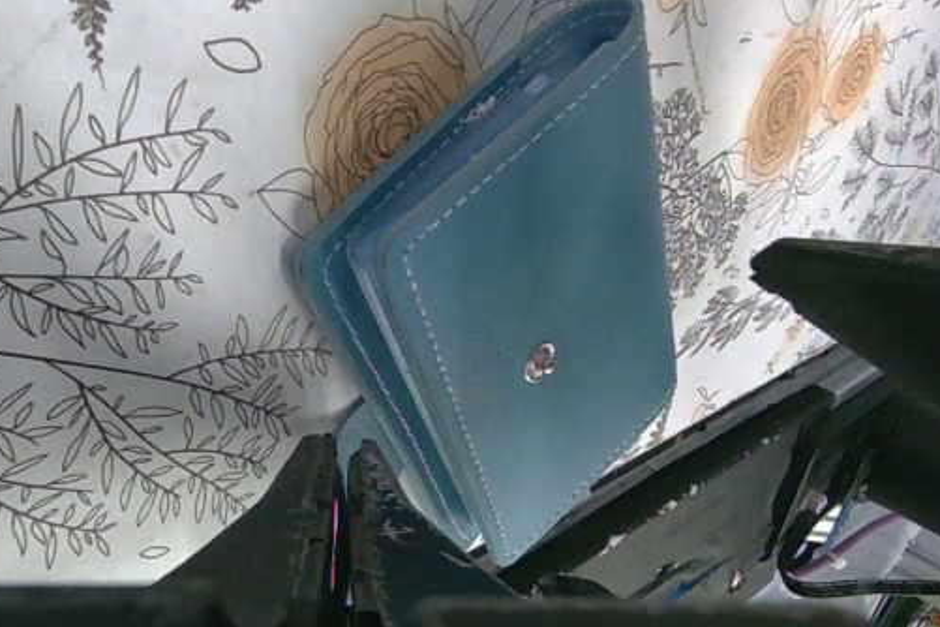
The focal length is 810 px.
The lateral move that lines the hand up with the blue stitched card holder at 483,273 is 24 mm right.
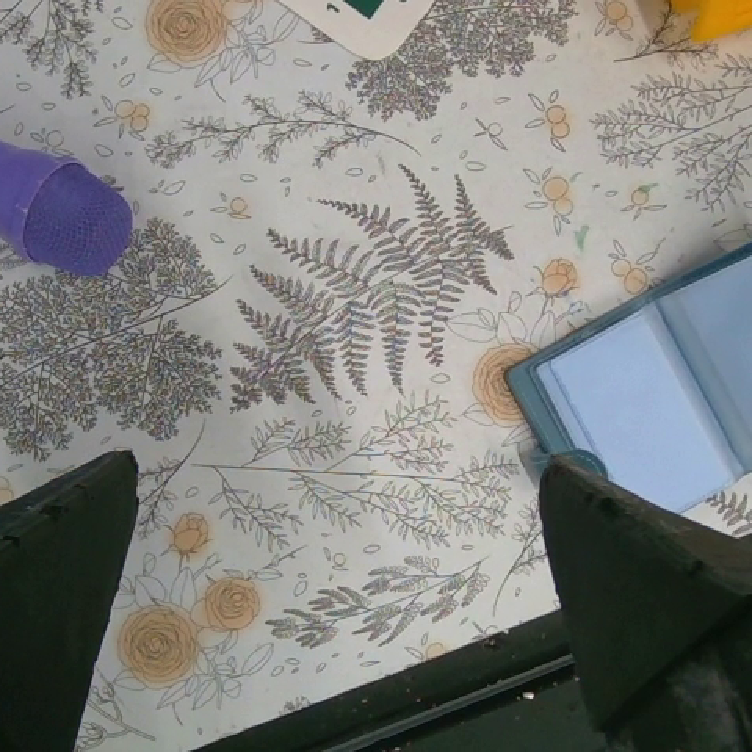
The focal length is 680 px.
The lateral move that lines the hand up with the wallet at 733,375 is 185 mm right.
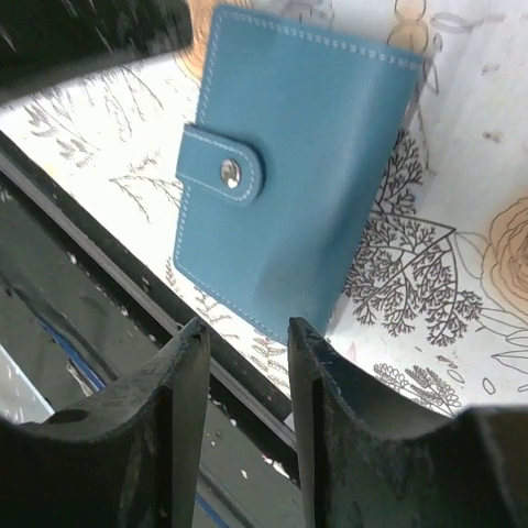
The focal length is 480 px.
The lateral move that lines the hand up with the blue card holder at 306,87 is 18 mm right.
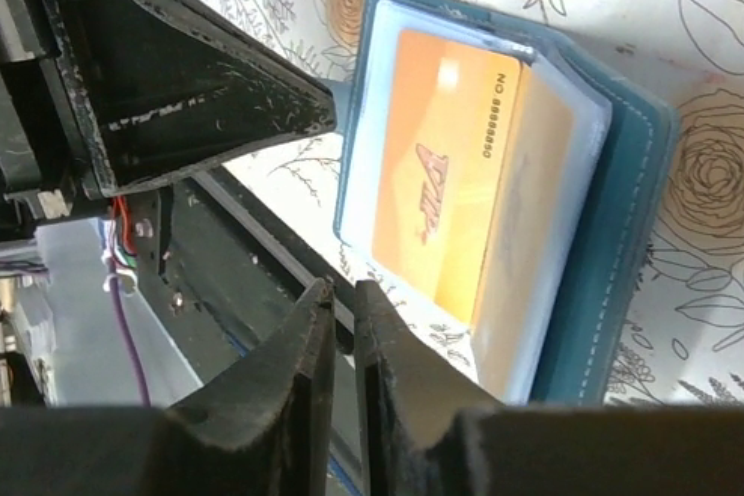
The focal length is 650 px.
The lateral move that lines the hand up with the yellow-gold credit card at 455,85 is 33 mm right.
